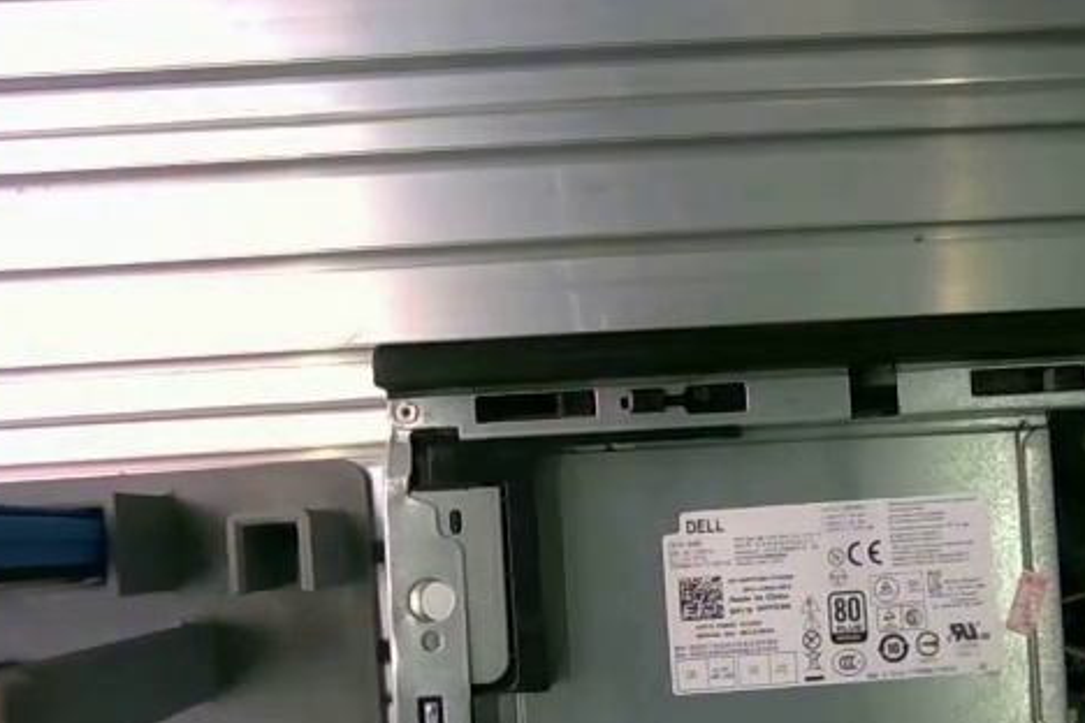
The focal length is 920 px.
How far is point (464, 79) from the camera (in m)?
0.374
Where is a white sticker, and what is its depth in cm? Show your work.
Pixel: (870, 589)
Endpoints: (666, 605), (992, 581)
Size in pixels = √((992 − 666)² + (605 − 581)²) = 327 px
Physical size ≈ 7.7 cm
Depth = focal length × physical size / size in pixels = 920 × 7.7 / 327 = 21.7 cm
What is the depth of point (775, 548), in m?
0.215
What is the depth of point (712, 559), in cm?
21.4
